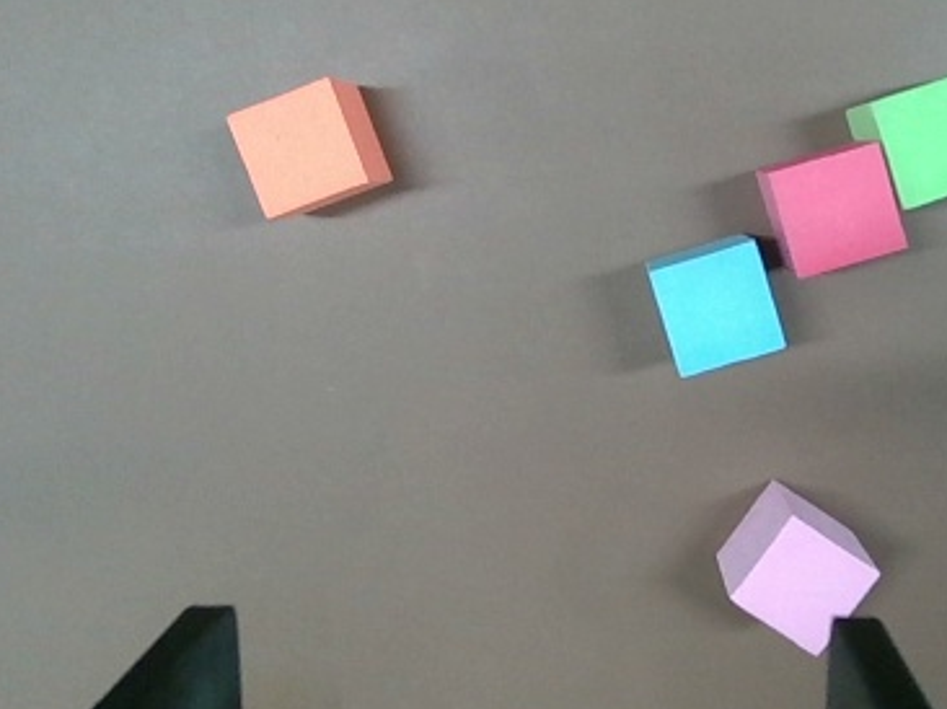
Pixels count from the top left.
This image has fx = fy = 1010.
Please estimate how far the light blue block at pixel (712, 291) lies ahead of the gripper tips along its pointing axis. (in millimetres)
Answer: about 378 millimetres
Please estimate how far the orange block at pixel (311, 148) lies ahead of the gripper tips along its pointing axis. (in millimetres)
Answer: about 380 millimetres
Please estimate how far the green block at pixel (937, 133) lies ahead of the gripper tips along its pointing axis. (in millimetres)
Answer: about 373 millimetres
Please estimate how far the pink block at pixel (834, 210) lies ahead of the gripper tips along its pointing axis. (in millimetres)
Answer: about 376 millimetres
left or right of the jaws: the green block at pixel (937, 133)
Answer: right
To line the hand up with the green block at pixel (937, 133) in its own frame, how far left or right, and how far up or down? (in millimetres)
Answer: right 188 millimetres, up 111 millimetres
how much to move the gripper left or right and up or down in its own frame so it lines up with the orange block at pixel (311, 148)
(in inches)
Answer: left 5.6 inches, up 4.1 inches
